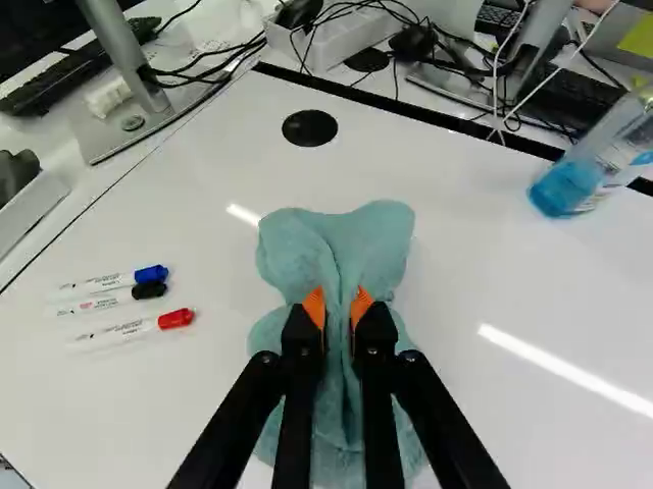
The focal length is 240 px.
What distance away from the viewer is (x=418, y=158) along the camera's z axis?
0.361 m

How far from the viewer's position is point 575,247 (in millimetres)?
295

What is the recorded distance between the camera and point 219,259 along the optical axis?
0.287 m

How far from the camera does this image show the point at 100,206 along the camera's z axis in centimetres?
32.1

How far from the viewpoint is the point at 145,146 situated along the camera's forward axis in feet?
1.448

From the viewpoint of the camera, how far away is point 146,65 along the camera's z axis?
407mm

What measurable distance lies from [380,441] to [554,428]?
0.238 meters

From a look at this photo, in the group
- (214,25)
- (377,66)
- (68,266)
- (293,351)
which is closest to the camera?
(293,351)

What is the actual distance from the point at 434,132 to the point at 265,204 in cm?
28.8

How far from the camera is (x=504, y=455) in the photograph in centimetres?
20.3

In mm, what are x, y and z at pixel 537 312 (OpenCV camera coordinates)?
(219, 64, 260)

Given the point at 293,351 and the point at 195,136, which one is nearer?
the point at 293,351

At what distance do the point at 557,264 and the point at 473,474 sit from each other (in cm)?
30.9

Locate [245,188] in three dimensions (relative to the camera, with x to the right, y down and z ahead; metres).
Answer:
(-0.124, -0.090, 0.335)

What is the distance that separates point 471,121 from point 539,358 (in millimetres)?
352

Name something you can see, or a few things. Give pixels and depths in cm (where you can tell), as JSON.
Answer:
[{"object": "green towel", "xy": [357, 231]}, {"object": "round black grommet", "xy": [309, 128], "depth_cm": 38.8}]

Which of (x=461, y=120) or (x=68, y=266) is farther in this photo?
(x=461, y=120)

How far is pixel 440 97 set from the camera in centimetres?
41.7
